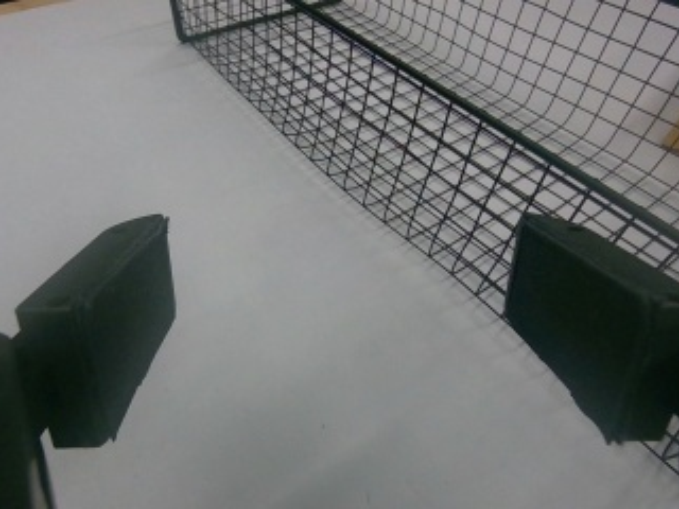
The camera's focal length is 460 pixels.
Prompt: Depth of the point at 90,482 from the viewer?
A: 14 cm
B: 9 cm
Response: A

Prompt: If I'm looking through this camera, how far away is the point at 327,196?
A: 5 cm
B: 8 cm
C: 14 cm
D: 23 cm
Response: D

Prompt: The point at 168,79 and the point at 3,185: which one is nearer to the camera?
A: the point at 3,185
B: the point at 168,79
Response: A

Prompt: For this image, determine the depth of the point at 380,26.
A: 36 cm
B: 73 cm
C: 146 cm
D: 294 cm
Response: A

